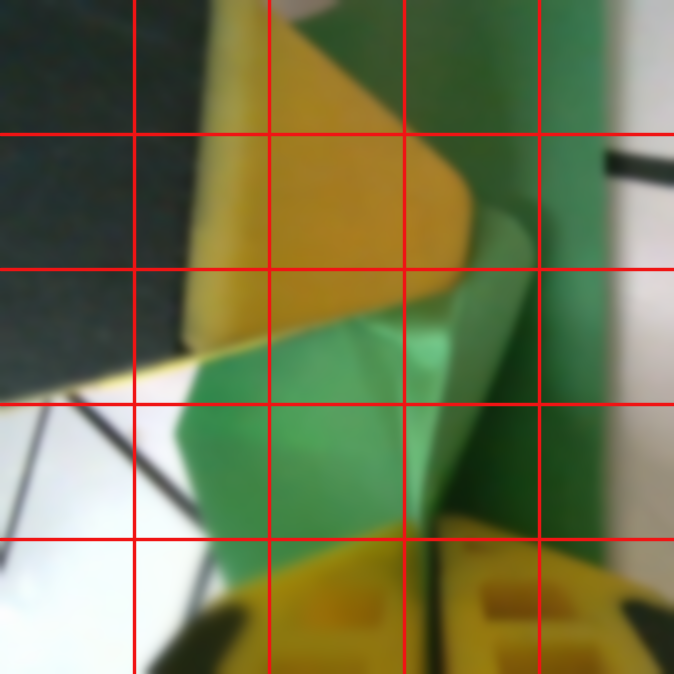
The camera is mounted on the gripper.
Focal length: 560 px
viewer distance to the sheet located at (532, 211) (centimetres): 9.3
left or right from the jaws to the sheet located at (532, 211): right
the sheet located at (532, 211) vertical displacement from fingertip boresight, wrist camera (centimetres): up 5.1
